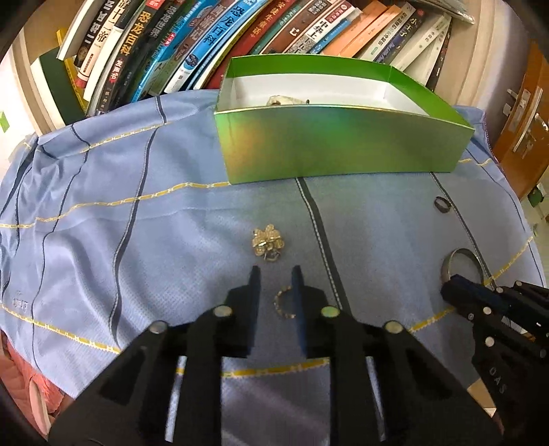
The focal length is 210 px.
[request] Would you mind estimating how wide the gold flower brooch seen at <268, 242> is?
[reply] ~22 mm
[request] Based on this photo, what's the distance between the blue cloth seen at <172, 220> and the green box seen at <343, 151>?
[reply] ~157 mm
[request] Find the distance between the green box seen at <343, 151> and the camera.
[reply] ~165 mm
